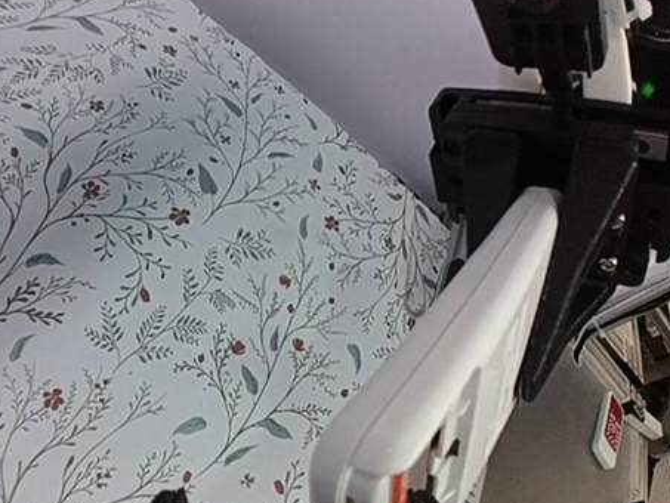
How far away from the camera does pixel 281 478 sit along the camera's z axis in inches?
13.28

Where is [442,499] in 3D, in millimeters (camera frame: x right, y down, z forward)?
(25, 54, 100)

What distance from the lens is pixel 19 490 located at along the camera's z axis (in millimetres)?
228

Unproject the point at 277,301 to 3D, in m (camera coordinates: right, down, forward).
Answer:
(-0.048, 0.041, 0.413)

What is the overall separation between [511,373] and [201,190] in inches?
13.76

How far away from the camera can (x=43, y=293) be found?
29.4 centimetres

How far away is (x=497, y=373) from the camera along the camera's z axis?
101 mm

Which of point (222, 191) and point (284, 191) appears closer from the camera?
point (222, 191)

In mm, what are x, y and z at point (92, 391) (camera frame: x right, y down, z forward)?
(-153, 89, 285)

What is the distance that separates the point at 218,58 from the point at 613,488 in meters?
0.788

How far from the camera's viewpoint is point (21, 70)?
35.7 cm

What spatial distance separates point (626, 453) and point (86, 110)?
87.6 cm

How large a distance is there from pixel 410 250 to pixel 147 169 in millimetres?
299

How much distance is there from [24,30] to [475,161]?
43.5 centimetres

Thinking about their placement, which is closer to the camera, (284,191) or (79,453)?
(79,453)

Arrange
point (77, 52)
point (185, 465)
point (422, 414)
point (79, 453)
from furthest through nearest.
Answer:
point (77, 52) > point (185, 465) > point (79, 453) > point (422, 414)

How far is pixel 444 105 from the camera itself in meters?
0.187

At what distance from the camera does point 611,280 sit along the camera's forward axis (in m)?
0.165

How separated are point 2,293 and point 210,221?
18.2 centimetres

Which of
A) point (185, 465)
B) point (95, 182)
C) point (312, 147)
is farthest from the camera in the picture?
point (312, 147)

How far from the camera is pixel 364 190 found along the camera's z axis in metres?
0.563

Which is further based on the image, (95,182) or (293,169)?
(293,169)

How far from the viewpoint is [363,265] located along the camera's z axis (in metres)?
0.499
